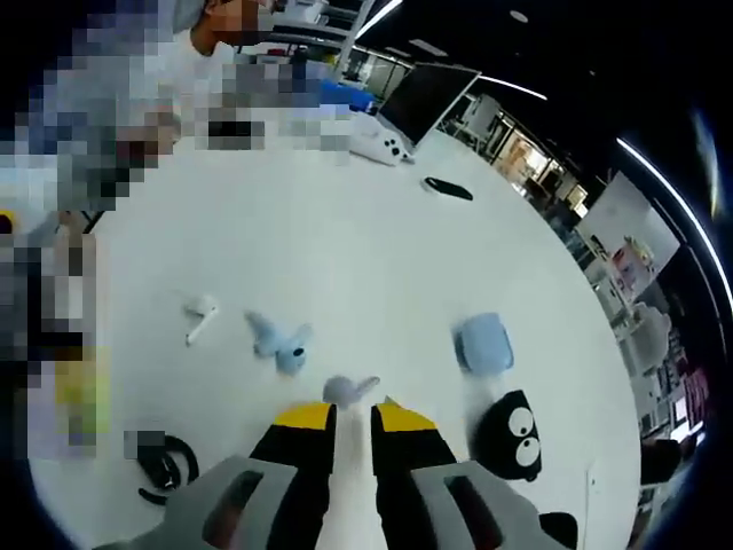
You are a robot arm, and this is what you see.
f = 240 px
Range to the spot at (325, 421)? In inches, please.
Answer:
3
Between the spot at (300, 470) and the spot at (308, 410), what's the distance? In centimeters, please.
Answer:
4
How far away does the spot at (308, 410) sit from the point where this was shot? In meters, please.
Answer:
0.09
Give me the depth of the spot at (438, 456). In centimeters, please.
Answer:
6
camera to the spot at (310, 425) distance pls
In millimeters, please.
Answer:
77
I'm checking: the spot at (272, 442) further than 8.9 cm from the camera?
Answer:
No
